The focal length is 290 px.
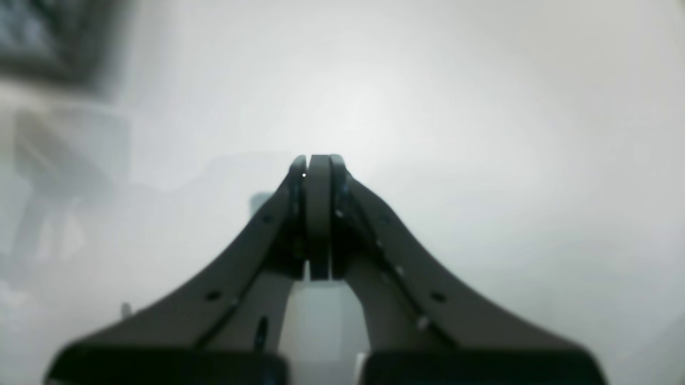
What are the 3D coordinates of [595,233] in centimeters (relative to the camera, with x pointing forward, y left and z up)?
(14.8, -12.8, -2.1)

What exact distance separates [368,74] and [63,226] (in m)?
0.16

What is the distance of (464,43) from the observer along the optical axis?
0.13 meters

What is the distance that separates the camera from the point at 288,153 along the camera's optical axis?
0.14 m

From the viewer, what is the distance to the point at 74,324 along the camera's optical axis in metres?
0.15

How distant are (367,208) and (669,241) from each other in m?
0.17

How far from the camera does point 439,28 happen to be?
0.13 meters

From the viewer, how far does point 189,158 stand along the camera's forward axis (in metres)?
0.14

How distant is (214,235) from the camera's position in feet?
0.46

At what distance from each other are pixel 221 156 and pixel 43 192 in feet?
0.28

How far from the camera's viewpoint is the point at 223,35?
12.8 centimetres

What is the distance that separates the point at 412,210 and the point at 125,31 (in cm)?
15.3

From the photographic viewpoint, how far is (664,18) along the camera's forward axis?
0.437 feet

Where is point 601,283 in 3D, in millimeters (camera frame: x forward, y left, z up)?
(151, -134, -47)

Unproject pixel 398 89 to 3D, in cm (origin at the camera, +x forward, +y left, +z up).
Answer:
(13.5, -2.6, 4.8)

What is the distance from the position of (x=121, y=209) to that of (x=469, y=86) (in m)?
0.17

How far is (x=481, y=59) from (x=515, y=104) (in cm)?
2.7

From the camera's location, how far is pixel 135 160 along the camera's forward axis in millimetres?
135
